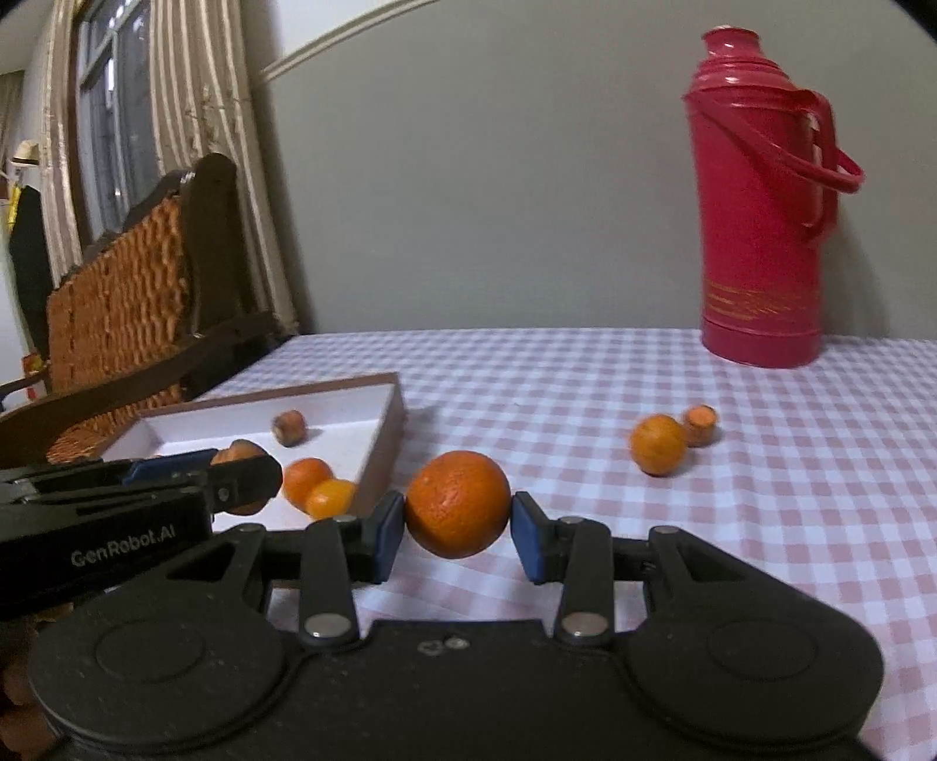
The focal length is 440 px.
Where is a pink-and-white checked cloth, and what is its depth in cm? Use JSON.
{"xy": [818, 484], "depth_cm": 20.9}
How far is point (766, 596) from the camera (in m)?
0.055
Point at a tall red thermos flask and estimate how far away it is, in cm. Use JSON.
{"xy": [756, 273], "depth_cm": 34.3}
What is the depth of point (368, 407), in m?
0.397
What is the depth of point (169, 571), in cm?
6.4
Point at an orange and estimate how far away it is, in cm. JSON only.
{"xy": [457, 508], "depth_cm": 12.9}
